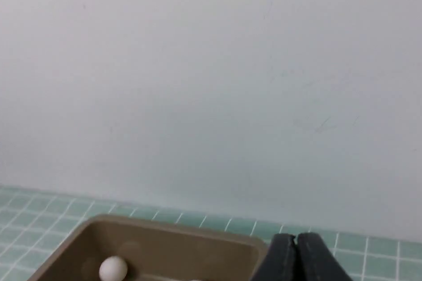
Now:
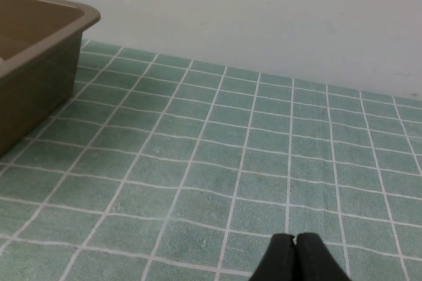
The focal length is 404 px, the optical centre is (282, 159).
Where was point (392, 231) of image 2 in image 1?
out of view
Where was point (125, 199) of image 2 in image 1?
out of view
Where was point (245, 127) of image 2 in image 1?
out of view
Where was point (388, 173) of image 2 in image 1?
out of view
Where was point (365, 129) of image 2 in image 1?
out of view
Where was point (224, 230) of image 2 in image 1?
out of view
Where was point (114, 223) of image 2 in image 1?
out of view
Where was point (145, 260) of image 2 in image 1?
out of view
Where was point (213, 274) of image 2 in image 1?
out of view
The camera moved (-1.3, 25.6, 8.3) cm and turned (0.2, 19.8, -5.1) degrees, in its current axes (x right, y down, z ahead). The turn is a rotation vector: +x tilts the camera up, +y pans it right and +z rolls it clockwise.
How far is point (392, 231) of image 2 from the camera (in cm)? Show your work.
Match in image 1: out of view, so can't triangulate
Depth by eye ≈ 36.1 cm
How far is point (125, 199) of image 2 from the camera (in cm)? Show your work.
Match in image 1: out of view, so can't triangulate
Depth by eye ≈ 33.9 cm
